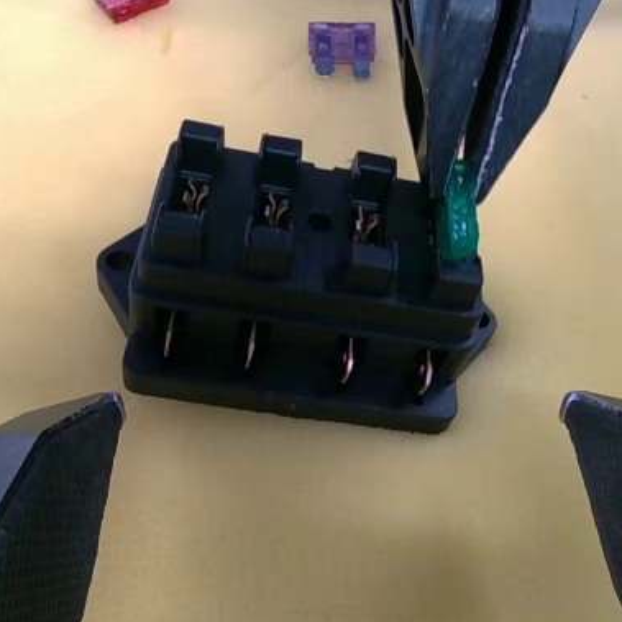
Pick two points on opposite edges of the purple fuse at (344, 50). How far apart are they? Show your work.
Physical size: about 1.7 cm
Opposite edges: (309, 50), (375, 50)
Apparent size = 375 - 309 = 66 px
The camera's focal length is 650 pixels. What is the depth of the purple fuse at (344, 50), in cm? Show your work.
Distance from the camera = focal length * physical size / apparent size = 650 * 1.7 / 66 = 16.7 cm
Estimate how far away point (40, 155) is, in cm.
15.4
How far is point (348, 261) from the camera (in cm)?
10.8
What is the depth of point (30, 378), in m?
0.12
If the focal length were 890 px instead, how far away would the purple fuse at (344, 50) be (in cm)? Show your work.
Distance from the camera = focal length * physical size / apparent size = 890 * 1.7 / 66 = 22.9 cm
